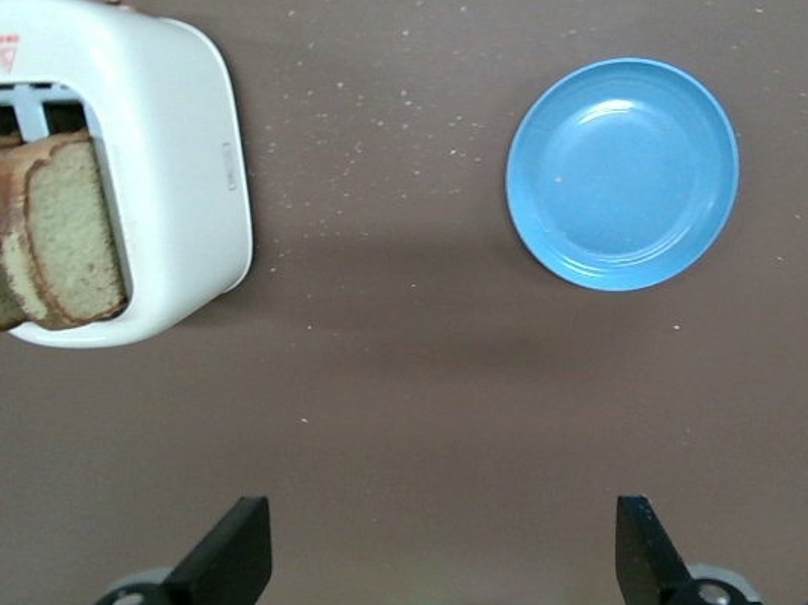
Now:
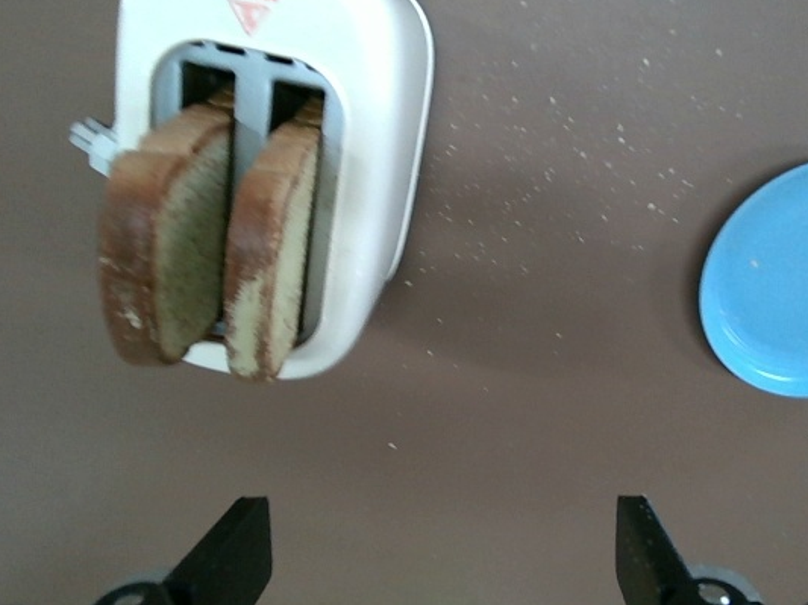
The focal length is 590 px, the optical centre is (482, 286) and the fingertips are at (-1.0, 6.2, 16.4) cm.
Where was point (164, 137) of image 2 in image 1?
out of view
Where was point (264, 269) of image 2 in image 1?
[16, 224]
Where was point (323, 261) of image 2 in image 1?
[121, 236]
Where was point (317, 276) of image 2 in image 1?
[122, 250]
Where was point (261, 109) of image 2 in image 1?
[41, 129]
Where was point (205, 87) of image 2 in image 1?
[6, 124]
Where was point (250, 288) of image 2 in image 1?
[10, 241]
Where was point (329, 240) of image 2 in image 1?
[120, 217]
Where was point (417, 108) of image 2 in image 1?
[203, 109]
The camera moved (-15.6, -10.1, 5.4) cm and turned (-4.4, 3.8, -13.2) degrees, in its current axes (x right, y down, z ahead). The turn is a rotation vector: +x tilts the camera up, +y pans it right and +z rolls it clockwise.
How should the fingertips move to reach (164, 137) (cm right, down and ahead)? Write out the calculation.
Same point in image 1: out of view, so can't triangulate
Depth by eye ≈ 23.5 cm
Right of the camera = (x − centre x) × depth / focal length = (164 − 482) × 23.5 / 590 = -12.7 cm
Down from the camera = (y − centre y) × depth / focal length = (137 − 286) × 23.5 / 590 = -5.9 cm
From the fingertips = (right, down, depth) − fingertips = (-12.7, -5.9, 23.5) − (-1.0, 6.2, 16.4) = (-11.7, -12.1, 7.1) cm
Is that point where the fingertips would close? no
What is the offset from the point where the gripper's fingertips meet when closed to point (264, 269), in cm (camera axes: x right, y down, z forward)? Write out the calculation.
Same point in image 1: (16, 224)
Lens distortion: small
Without the rotation = (16, 224) rotated by (4.4, -3.8, 13.2) degrees = (-26, 55)
Disparity in x = -26 − 264 = -290 px
Pixels from centre = -26 − 482 = -508 px
Depth = (focal length × move right − pixels from centre × move ahead) / disparity = (590 × (-15.6) − (-508) × 5.4) / (-290) = (-9204 − (-2743.2)) / (-290) = -6460.8 / (-290) = 22.3 cm
Right of the camera = (x − centre x) × depth / focal length = (264 − 482) × 22.3 / 590 = -8.2 cm
Down from the camera = (y − centre y) × depth / focal length = (269 − 286) × 22.3 / 590 = -0.6 cm
From the fingertips = (right, down, depth) − fingertips = (-8.2, -0.6, 22.3) − (-1.0, 6.2, 16.4) = (-7.2, -6.8, 5.9) cm
Is that point where the fingertips would close? no
